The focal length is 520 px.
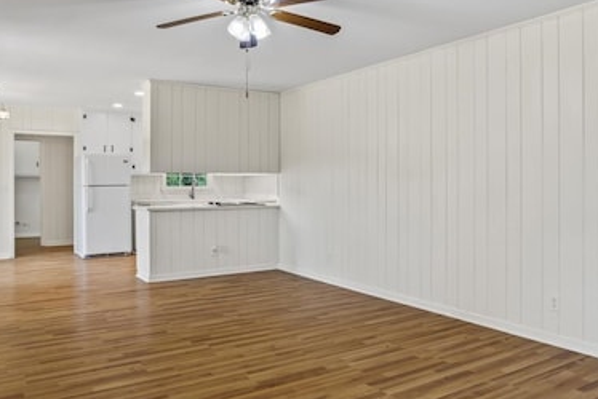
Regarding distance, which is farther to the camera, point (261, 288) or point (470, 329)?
point (261, 288)

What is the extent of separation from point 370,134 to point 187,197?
146 inches

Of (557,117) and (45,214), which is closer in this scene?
(557,117)

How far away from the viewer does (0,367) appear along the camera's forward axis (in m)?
3.46

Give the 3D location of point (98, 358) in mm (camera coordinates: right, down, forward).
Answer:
(-1412, 1117, 3653)

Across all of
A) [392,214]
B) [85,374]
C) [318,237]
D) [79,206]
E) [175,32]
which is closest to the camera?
[85,374]

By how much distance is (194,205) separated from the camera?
7206 millimetres

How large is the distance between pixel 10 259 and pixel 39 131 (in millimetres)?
2127

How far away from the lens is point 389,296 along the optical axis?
5.45m

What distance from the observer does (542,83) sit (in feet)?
12.9

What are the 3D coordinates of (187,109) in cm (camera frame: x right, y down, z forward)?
(-140, -114, 647)

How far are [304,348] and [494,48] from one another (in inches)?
114

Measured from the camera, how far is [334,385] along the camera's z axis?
3.16m

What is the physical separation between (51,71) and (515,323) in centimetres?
533

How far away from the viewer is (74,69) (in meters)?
5.64

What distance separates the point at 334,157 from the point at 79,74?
10.2 feet

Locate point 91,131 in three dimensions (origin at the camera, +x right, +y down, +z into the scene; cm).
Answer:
(-354, -117, 882)

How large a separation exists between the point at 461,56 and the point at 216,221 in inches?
147

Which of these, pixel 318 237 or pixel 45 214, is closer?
pixel 318 237

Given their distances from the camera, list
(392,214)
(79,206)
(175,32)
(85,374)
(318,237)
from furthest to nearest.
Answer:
(79,206), (318,237), (392,214), (175,32), (85,374)

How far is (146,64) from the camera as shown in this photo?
17.8 ft

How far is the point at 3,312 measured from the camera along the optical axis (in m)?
4.93

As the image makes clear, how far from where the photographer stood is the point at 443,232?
4.81 m
